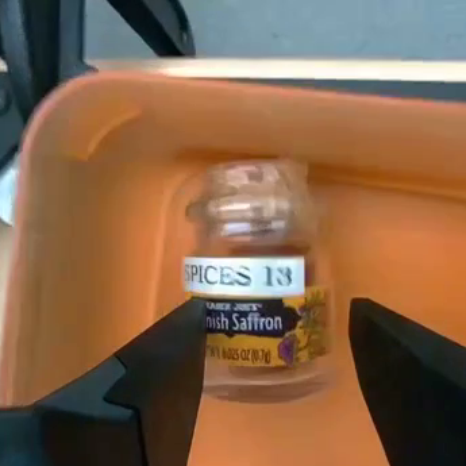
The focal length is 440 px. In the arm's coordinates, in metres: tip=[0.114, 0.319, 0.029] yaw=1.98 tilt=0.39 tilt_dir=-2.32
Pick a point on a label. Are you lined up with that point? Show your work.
Label: pixel (218, 343)
Going straight down, the gripper lands at: (272, 323)
Error right in the picture ≈ -0.014 m
Error up in the picture ≈ -0.004 m
Picture right, in the arm's axes = (cos(yaw), sin(yaw)) = (cos(1.98), sin(1.98)) = (-0.398, 0.917)
Picture up, in the arm's axes = (-sin(yaw), cos(yaw)) = (-0.917, -0.398)
Move = error right · picture right + error up · picture up = -0.014 · (-0.398, 0.917) + (-0.004) · (-0.917, -0.398) = (0.009, -0.011) m
Goal = tip + move = (0.114, 0.319) + (0.009, -0.011) = (0.123, 0.308) m
Length of the move = √(0.009² + (-0.011)²) = 0.014 m
Lined up (within 0.02 m)? 0.014 < 0.02, so yes
